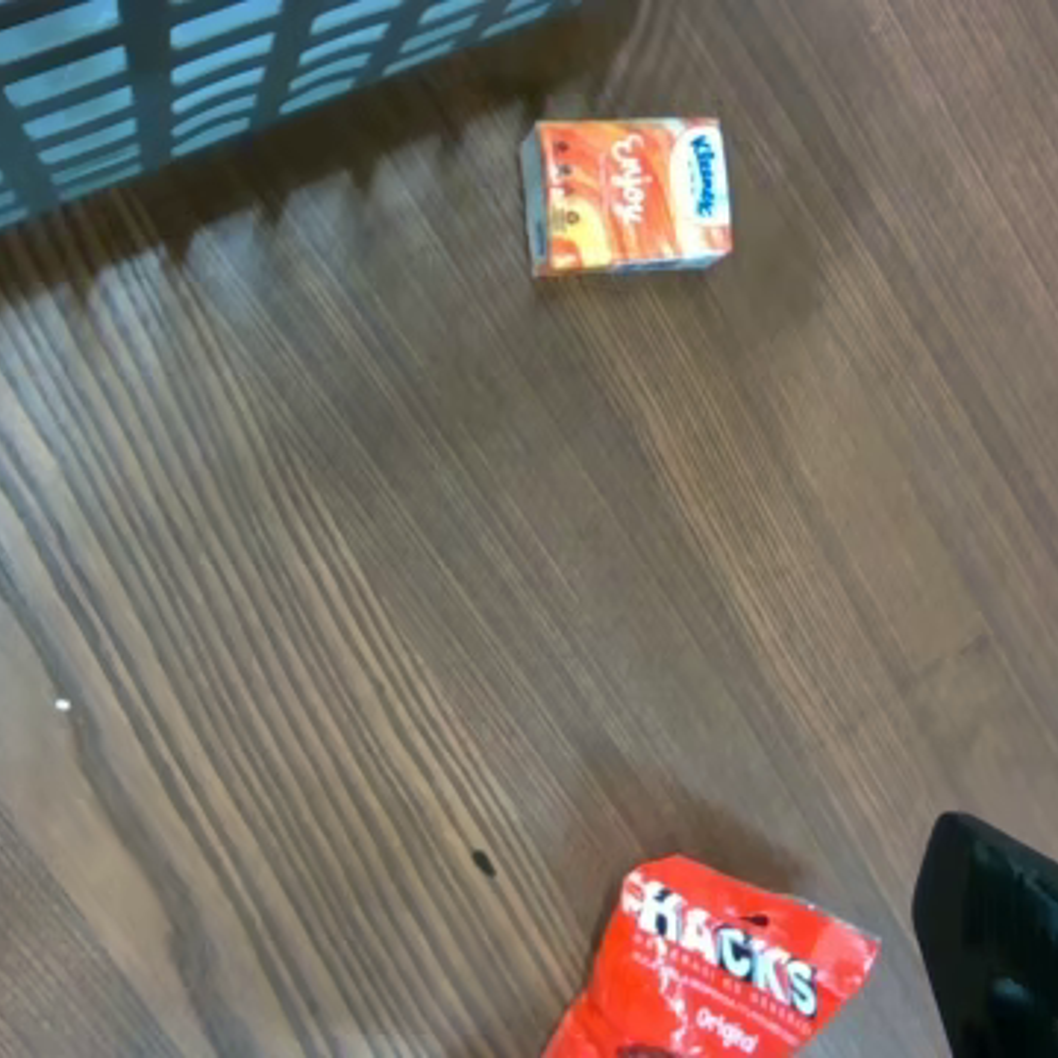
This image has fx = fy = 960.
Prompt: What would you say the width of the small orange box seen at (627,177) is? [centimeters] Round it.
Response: Somewhere near 5 centimeters.

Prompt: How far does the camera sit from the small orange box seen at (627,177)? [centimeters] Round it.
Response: Approximately 35 centimeters.

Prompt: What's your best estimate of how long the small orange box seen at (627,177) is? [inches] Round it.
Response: It comes to about 3 inches.

